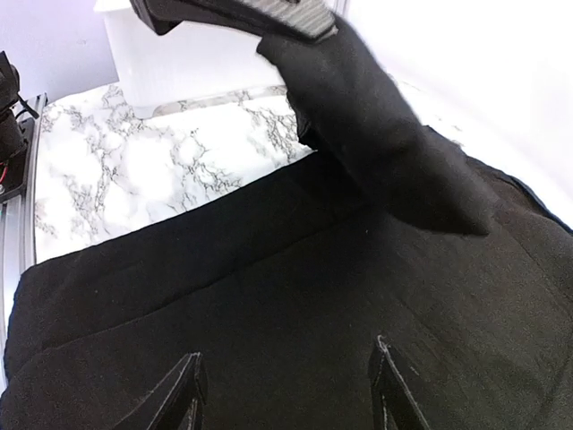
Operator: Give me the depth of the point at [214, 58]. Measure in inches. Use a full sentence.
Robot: The estimated depth of the point at [214, 58] from the camera is 14.5 inches.
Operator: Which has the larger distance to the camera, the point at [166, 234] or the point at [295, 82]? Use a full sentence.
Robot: Between the point at [166, 234] and the point at [295, 82], the greater distance from the camera belongs to the point at [166, 234].
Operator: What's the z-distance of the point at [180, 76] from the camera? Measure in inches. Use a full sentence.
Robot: The distance between the lens and the point at [180, 76] is 14.5 inches.
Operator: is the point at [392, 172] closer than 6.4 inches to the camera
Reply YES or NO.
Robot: YES.
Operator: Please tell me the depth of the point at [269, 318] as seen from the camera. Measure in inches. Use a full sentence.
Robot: Along the camera's viewing axis, the point at [269, 318] is 8.5 inches out.
